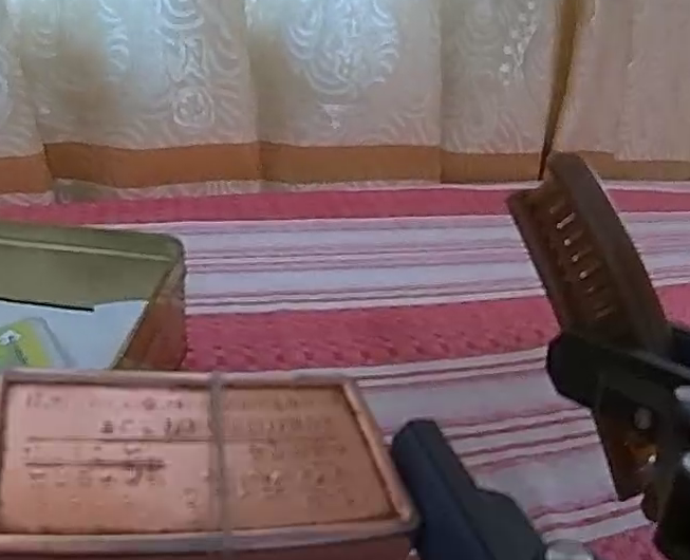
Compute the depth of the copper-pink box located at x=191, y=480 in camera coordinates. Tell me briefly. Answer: Looks like 9.9 cm.
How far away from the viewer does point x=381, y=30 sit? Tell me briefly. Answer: Approximately 44.9 cm.
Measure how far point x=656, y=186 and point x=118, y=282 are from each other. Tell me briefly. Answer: ~53.4 cm
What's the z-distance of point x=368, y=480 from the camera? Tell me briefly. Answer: Estimated at 10.8 cm.
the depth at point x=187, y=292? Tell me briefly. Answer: Looks like 34.2 cm.
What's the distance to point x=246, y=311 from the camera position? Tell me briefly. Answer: Around 33.1 cm.
